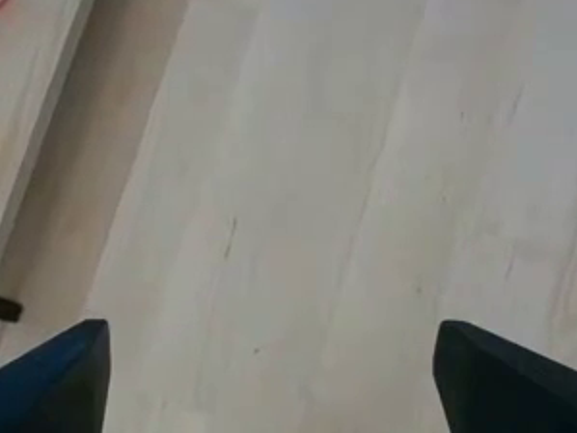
[request] How far does the surface at x=180, y=217 lie from the point of view of this shot (millimetres)? Just the number.
[reply] 355
[request] If I'm looking through this camera, how far away is the surface at x=529, y=410 (millimetres)? Just the number.
[reply] 81
[request] If I drew a straight line from the surface at x=529, y=410 to the surface at x=469, y=341, how long would it be (millimetres)? Just the number.
[reply] 17
[request] What's the range from the camera to the surface at x=247, y=31 (millimetres)? Just the number.
[reply] 377
[request] How much distance separates the camera from the surface at x=238, y=327 (millimetres)? Just the number.
[reply] 332
[request] For the surface at x=340, y=277 and the surface at x=469, y=341, which is farther from the camera?
[reply] surface at x=340, y=277
